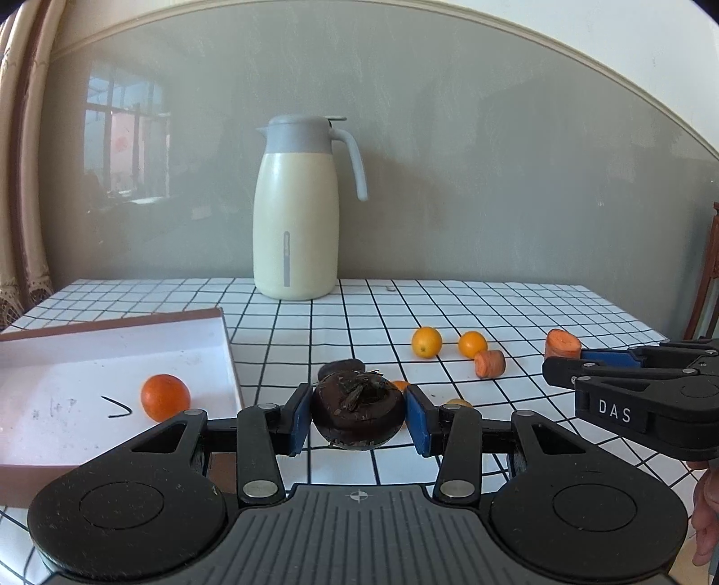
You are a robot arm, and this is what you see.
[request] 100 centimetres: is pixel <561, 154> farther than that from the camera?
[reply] No.
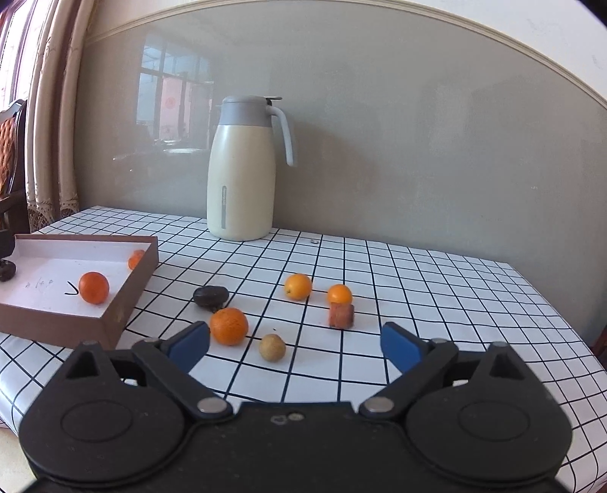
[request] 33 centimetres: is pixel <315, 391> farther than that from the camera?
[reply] No.
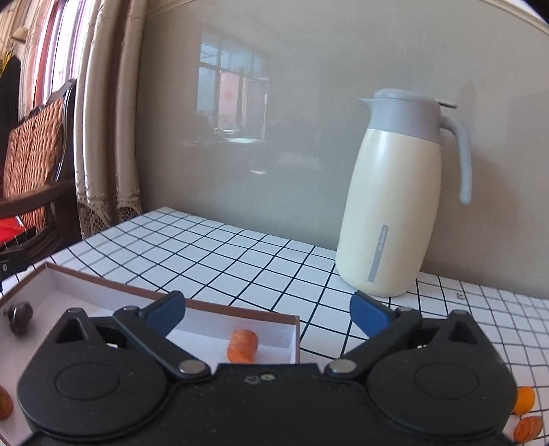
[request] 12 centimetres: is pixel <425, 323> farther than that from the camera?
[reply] No.
